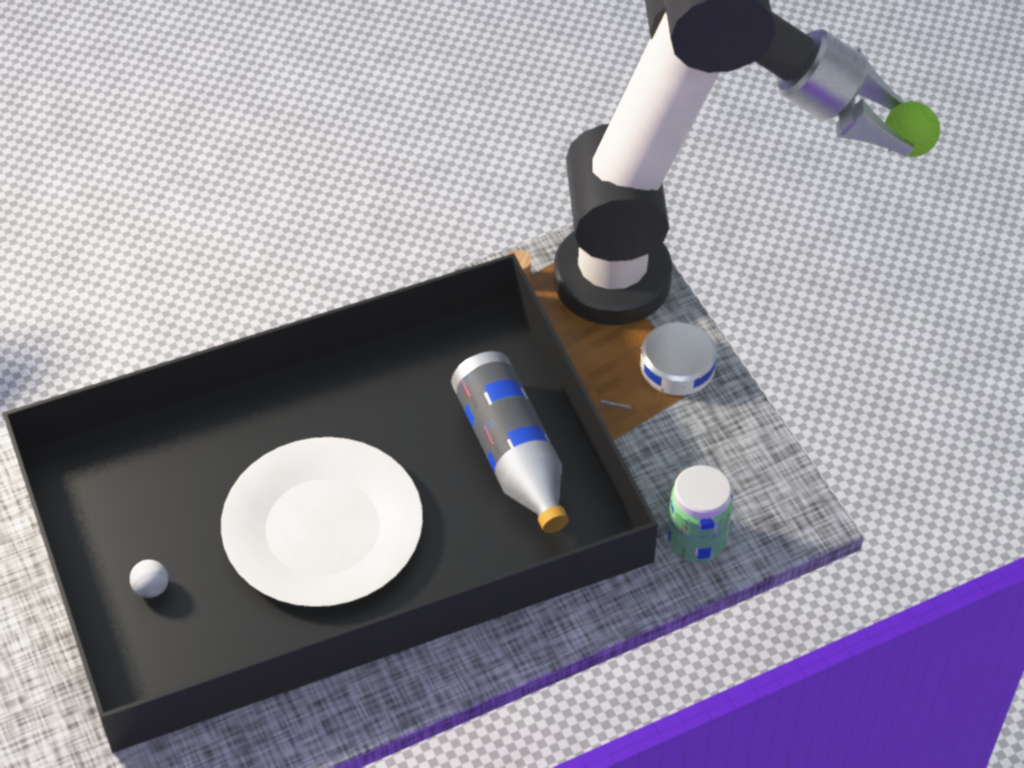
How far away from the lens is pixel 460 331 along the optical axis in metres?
2.464

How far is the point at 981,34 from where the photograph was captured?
4006 mm

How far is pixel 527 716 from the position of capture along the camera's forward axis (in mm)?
3151

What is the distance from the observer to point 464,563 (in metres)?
2.275

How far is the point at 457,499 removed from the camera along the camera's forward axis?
2.324 metres

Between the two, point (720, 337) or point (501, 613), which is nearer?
point (501, 613)

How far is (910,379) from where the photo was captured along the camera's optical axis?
352.1 centimetres

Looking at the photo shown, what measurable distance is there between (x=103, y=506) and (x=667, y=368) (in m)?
0.643

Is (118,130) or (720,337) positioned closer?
(720,337)

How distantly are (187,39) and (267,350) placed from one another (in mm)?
1756

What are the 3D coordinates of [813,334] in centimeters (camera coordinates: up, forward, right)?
(8.3, 357.8, 50.7)

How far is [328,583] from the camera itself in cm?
225.0

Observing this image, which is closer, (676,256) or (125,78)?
(676,256)

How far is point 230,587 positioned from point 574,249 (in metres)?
0.579

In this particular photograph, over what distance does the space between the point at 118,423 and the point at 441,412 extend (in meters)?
0.363

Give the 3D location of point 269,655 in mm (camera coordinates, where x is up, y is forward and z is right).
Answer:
(-272, 2127, -243)

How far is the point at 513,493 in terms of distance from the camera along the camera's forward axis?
2.284 m
